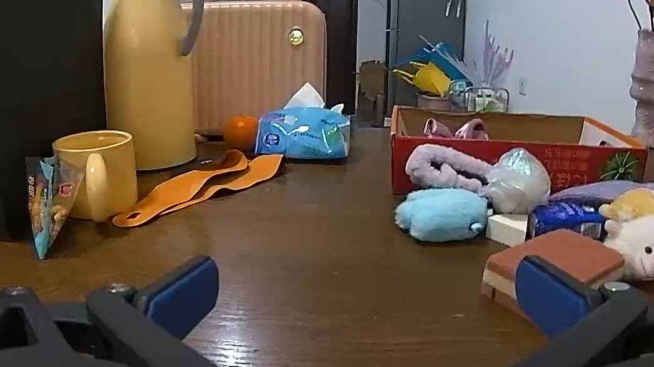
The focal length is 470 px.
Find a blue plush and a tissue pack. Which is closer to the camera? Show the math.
Blue plush: at (439, 216), depth ≈ 41.7 cm
Tissue pack: at (306, 135), depth ≈ 66.4 cm
Comparison: 41.7 < 66.4
Answer: blue plush
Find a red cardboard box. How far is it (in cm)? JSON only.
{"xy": [571, 165], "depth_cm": 52.7}
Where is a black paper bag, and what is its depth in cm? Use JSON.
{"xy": [7, 65], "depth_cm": 35.5}
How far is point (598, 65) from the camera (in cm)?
147.2
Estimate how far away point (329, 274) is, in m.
0.362
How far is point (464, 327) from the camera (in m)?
0.294
